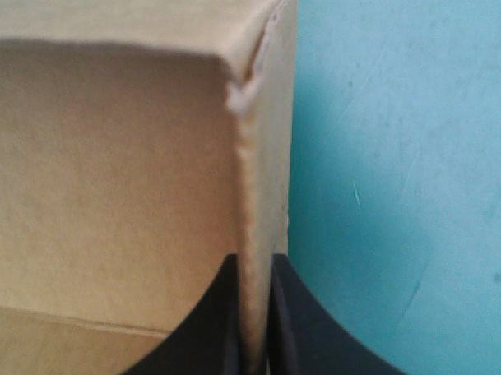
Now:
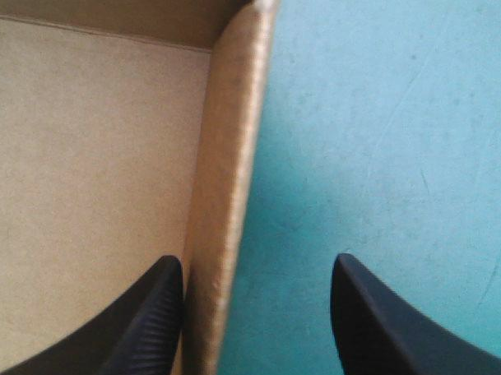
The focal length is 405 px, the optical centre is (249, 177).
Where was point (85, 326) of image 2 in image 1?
on the gripper
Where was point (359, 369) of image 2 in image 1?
on the gripper
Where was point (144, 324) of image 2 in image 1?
on the gripper
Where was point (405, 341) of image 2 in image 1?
on the gripper
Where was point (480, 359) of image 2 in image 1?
on the gripper
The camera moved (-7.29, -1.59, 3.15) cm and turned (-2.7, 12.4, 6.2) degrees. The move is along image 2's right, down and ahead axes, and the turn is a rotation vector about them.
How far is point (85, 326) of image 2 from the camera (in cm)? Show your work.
Same point in image 1: it moves with the camera, so can't triangulate
Depth by eye ≈ 8.2 cm
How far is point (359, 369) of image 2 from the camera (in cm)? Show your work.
Same point in image 1: it moves with the camera, so can't triangulate
Depth by eye ≈ 9.6 cm
